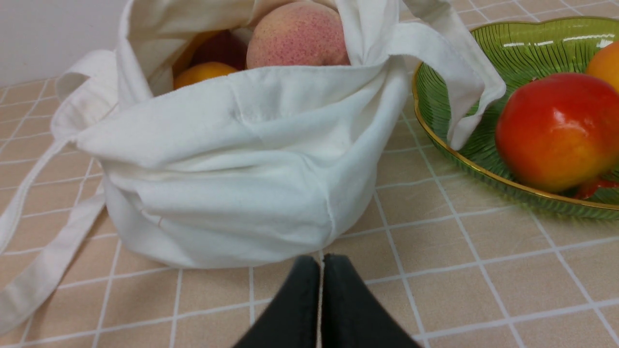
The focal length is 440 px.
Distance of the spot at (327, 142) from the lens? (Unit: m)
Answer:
0.215 m, roughly.
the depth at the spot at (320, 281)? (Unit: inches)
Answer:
Approximately 4.1 in.
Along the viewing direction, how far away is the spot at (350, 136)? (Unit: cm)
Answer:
21.8 cm from the camera.
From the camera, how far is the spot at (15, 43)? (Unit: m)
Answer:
Maybe 0.502 m.
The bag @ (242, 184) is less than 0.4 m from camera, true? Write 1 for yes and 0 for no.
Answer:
1
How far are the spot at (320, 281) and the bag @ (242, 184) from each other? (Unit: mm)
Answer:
Looks like 105 mm.
